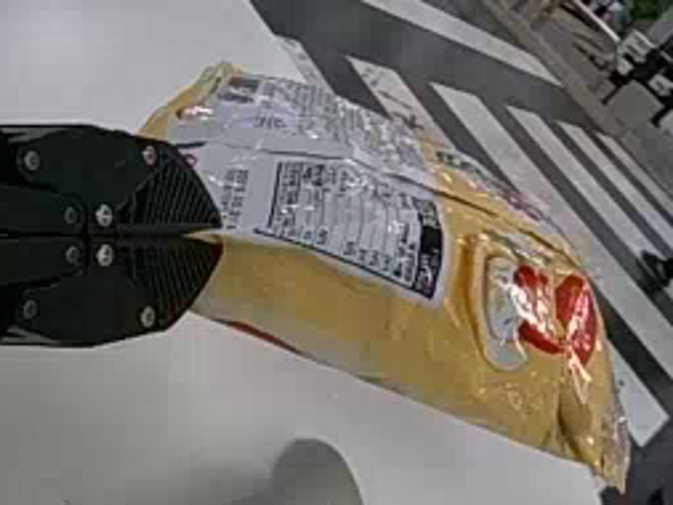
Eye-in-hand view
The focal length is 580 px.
Ranking the scanner at (317, 501) and the spot at (27, 70) by depth, the farther comes out as the spot at (27, 70).
Ranking the spot at (581, 89) and the spot at (158, 91) by depth, the farther comes out as the spot at (581, 89).
Ranking the spot at (147, 453) and the spot at (355, 89) by depth, the farther comes out as the spot at (355, 89).
Ranking the spot at (118, 458) and the spot at (658, 187) by depth, the farther comes out as the spot at (658, 187).
The actual distance between the spot at (158, 91) and the scanner at (317, 501) is close to 14.3 inches.
